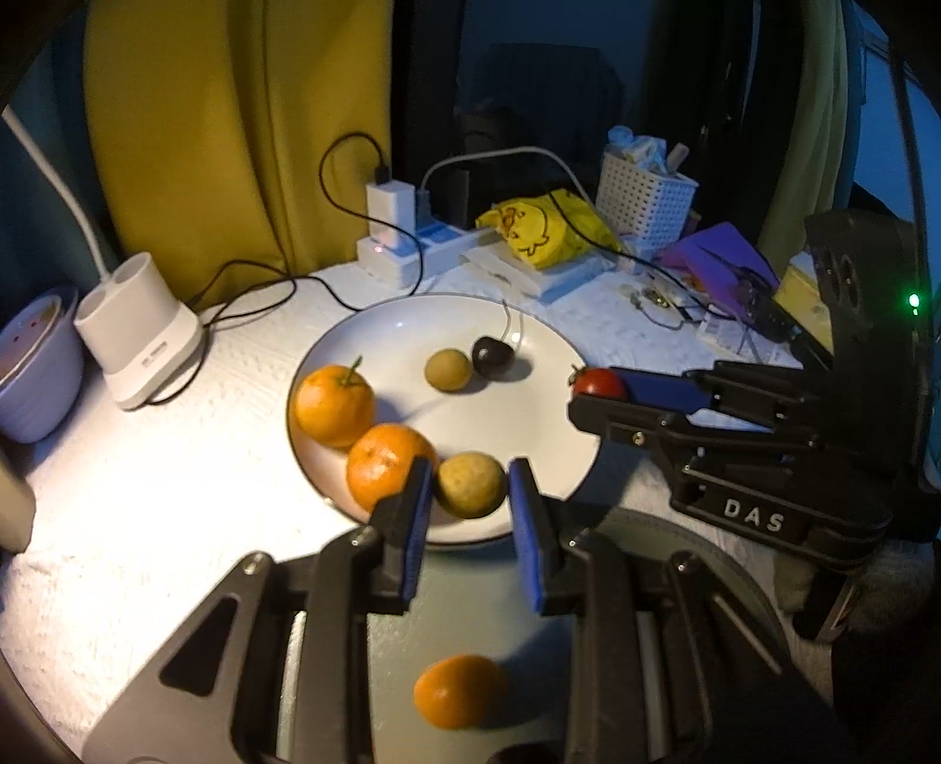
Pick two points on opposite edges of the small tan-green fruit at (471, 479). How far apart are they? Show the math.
Actual size ≈ 2.2 cm
Edge pixels: (471, 451), (471, 518)
Size in pixels = 518 - 451 = 67 px
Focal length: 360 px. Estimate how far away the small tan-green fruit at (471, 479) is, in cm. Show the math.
Distance from the camera = focal length × actual size / size in pixels = 360 × 2.2 / 67 = 11.8 cm
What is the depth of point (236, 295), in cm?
29.2
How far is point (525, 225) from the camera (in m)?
0.30
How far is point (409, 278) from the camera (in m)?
0.31
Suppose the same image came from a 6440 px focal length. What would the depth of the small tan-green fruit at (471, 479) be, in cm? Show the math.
Distance from the camera = focal length × actual size / size in pixels = 6440 × 2.2 / 67 = 211.5 cm
